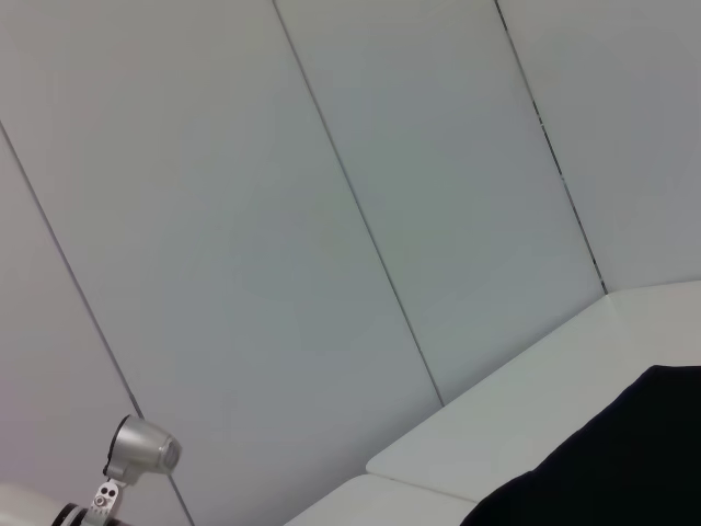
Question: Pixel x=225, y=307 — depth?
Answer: 34.1 in.

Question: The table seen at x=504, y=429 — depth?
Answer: 32.5 in.

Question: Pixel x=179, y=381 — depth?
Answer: 32.9 in.

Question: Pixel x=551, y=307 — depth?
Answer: 44.1 in.

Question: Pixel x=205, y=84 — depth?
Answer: 34.2 in.

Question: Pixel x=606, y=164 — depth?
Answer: 42.2 in.

